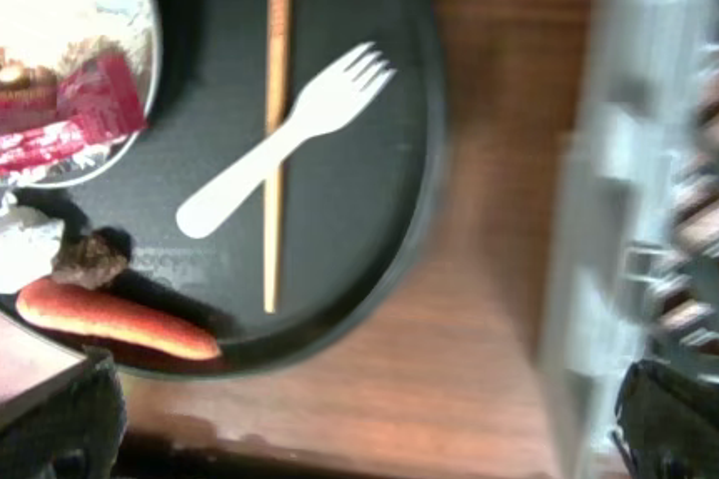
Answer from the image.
The lateral correction needed for the fork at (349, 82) is to the left.
The distance from the camera to the plate at (364, 174) comes out to 294 millimeters.
The axial distance from the jaws to the fork is 196 millimeters.
Taken left-right from the claw, the plate at (364, 174) is located 6 millimeters left.
